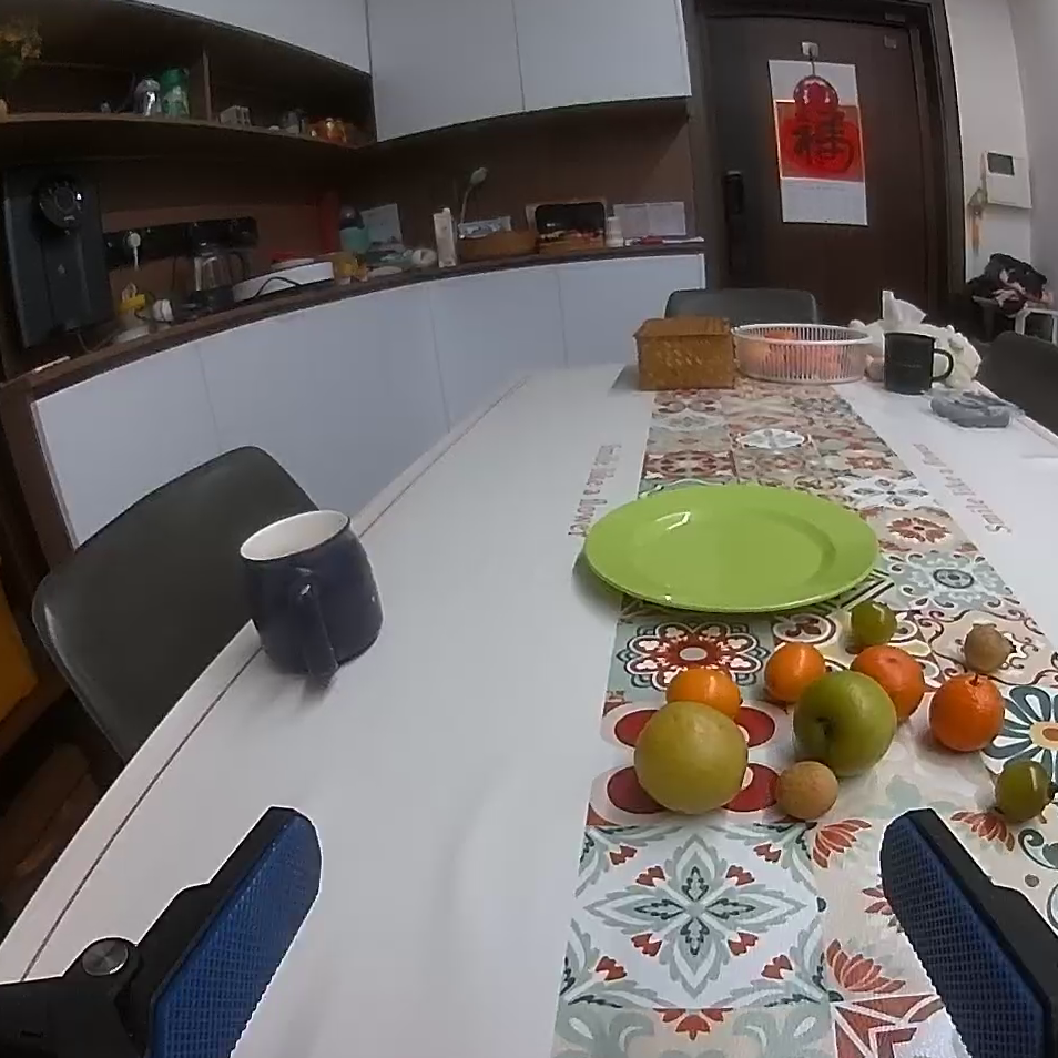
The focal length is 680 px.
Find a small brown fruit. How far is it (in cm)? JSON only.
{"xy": [807, 785], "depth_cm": 28.1}
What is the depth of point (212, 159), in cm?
136.7
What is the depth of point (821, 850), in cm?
27.3
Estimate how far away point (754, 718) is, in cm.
35.5
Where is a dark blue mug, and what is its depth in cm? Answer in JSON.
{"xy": [308, 580], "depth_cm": 39.3}
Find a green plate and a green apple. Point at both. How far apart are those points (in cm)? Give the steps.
Green plate: pixel (740, 545), depth ≈ 52.6 cm
Green apple: pixel (844, 720), depth ≈ 28.9 cm
Gap in the image plane ≈ 10.4 cm
Depth gap = 52.6 − 28.9 = 23.7 cm
Distance = √(gap in the image plane² + depth gap²) = √(10.4² + 23.7²) = 25.9 cm
